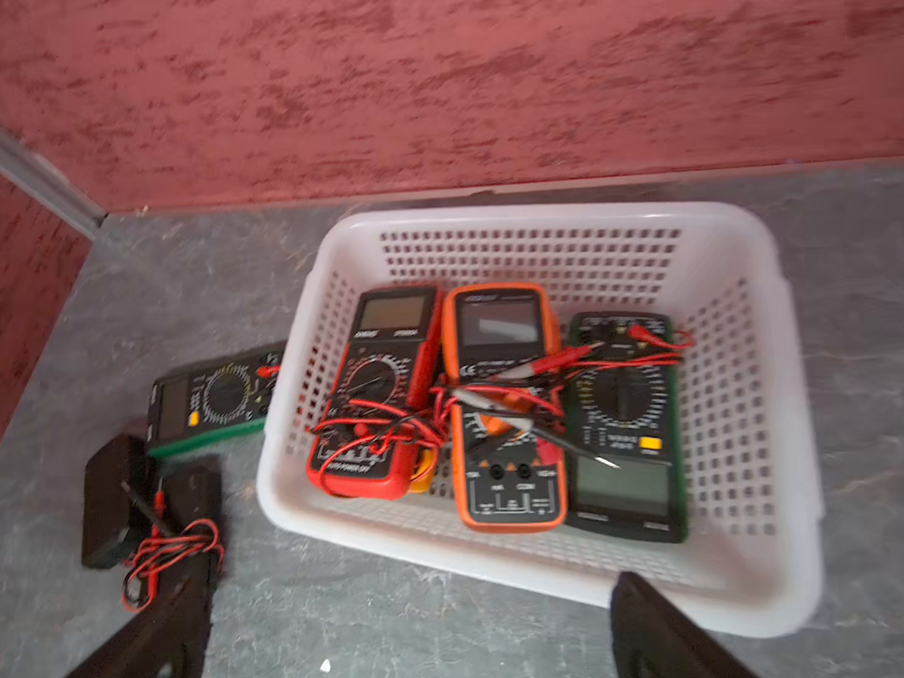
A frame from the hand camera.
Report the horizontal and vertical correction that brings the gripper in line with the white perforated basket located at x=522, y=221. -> Right 3.9 inches / up 1.2 inches.
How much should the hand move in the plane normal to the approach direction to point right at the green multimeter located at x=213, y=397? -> Left 8.2 inches / down 5.8 inches.
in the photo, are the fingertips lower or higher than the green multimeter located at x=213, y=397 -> Lower.
